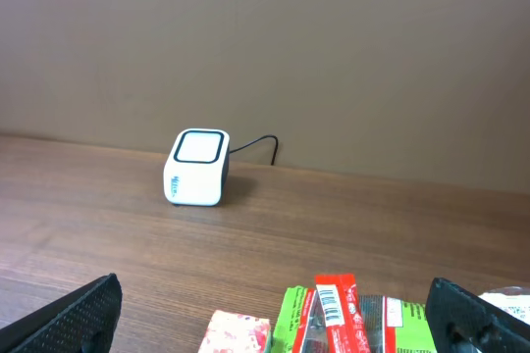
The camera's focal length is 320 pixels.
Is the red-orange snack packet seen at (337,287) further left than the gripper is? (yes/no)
no
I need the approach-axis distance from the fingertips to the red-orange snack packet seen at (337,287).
Still 127 millimeters.
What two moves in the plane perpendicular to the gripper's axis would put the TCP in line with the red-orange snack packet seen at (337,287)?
Shift 51 millimeters right and 121 millimeters down.
